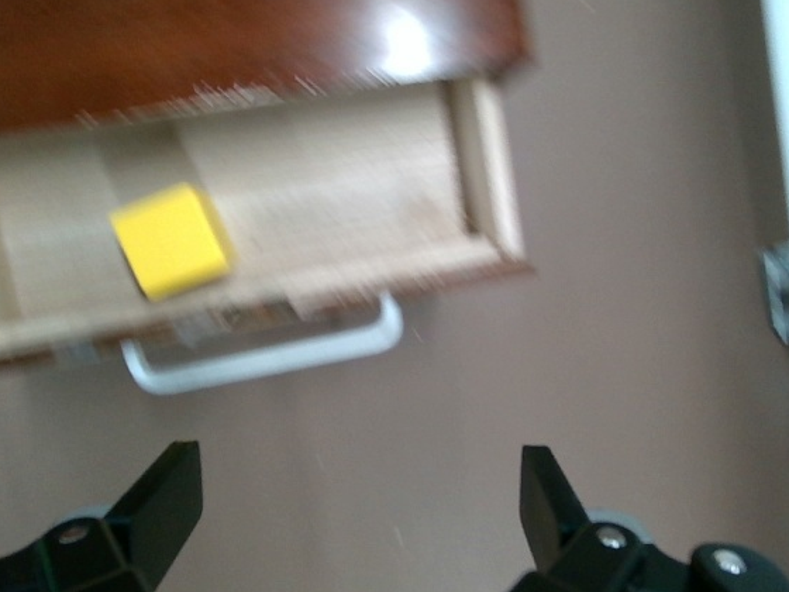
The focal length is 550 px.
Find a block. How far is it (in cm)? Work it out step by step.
Pixel: (171, 236)
Edges: (127, 259), (220, 222)
Span in the image = sqrt((220 - 127)**2 + (259 - 222)**2) = 100 px
True span ~ 5.8 cm
Depth = focal length * true span / span in the image = 550 * 5.8 / 100 = 31.9 cm
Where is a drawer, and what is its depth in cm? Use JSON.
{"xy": [350, 198], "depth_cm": 37.2}
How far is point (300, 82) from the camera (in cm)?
28.2
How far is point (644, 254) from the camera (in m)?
0.544
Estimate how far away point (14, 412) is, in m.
0.454
